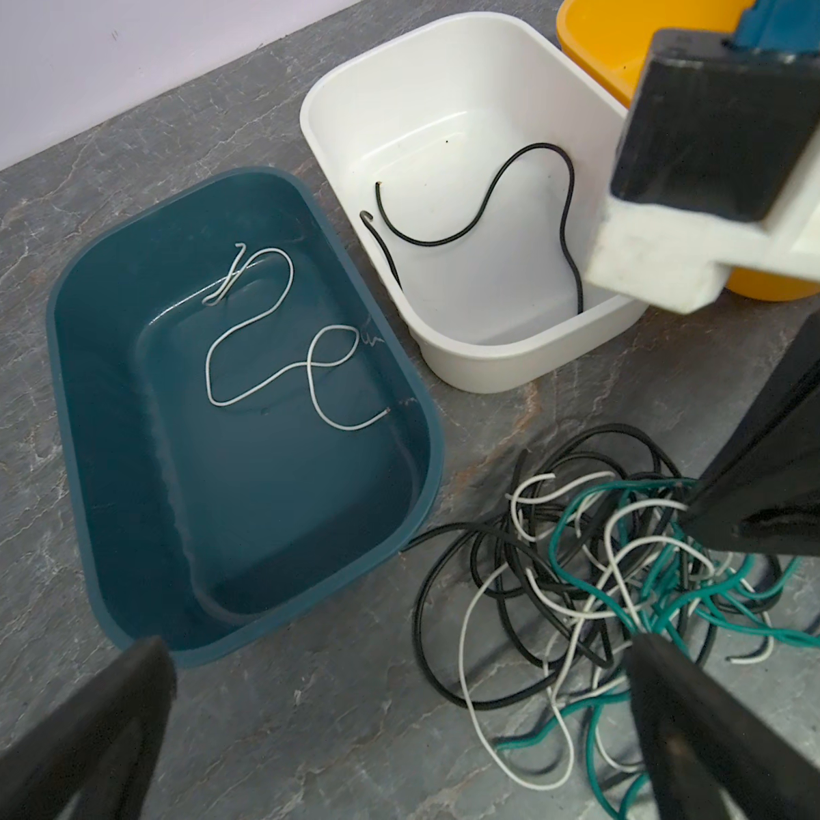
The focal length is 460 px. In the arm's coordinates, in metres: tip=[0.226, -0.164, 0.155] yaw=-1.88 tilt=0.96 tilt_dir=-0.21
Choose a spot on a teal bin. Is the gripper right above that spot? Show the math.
Teal bin: at (241, 508)
Spot straight below the gripper: (427, 667)
Offset right in the picture ≈ -0.103 m
Offset up in the picture ≈ 0.076 m
Picture right, in the arm's axes = (cos(yaw), sin(yaw)) = (cos(-1.88), sin(-1.88)) = (-0.304, -0.953)
Picture up, in the arm's axes = (-sin(yaw), cos(yaw)) = (0.953, -0.304)
Move = offset right * picture right + offset up * picture up = -0.103 * (-0.304, -0.953) + 0.076 * (0.953, -0.304) = (0.104, 0.075) m
New position = tip + move = (0.226, -0.164) + (0.104, 0.075) = (0.330, -0.089) m
Distance to move = sqrt(0.104^2 + 0.075^2) = 0.128 m
Lined up (within 0.02 m)? 0.128 >= 0.02, so no
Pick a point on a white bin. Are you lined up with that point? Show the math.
White bin: at (414, 121)
Spot straight below the gripper: (427, 667)
Offset right in the picture ≈ 0.007 m (as if seen from straight overhead; perspective puts the point's pixel left of the landing spot)
Offset up in the picture ≈ 0.349 m
Picture right, in the arm's axes = (cos(yaw), sin(yaw)) = (cos(-1.88), sin(-1.88)) = (-0.304, -0.953)
Picture up, in the arm's axes = (-sin(yaw), cos(yaw)) = (0.953, -0.304)
Move = offset right * picture right + offset up * picture up = 0.007 * (-0.304, -0.953) + 0.349 * (0.953, -0.304) = (0.330, -0.113) m
New position = tip + move = (0.226, -0.164) + (0.330, -0.113) = (0.556, -0.277) m
Distance to move = sqrt(0.330^2 + (-0.113)^2) = 0.349 m
Lined up (within 0.02 m)? 0.349 >= 0.02, so no
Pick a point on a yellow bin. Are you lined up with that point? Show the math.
Yellow bin: at (606, 29)
Spot straight below the gripper: (427, 667)
Offset right in the picture ≈ 0.150 m
Offset up in the picture ≈ 0.381 m
Picture right, in the arm's axes = (cos(yaw), sin(yaw)) = (cos(-1.88), sin(-1.88)) = (-0.304, -0.953)
Picture up, in the arm's axes = (-sin(yaw), cos(yaw)) = (0.953, -0.304)
Move = offset right * picture right + offset up * picture up = 0.150 * (-0.304, -0.953) + 0.381 * (0.953, -0.304) = (0.317, -0.259) m
New position = tip + move = (0.226, -0.164) + (0.317, -0.259) = (0.543, -0.423) m
Distance to move = sqrt(0.317^2 + (-0.259)^2) = 0.409 m
Lined up (within 0.02 m)? 0.409 >= 0.02, so no
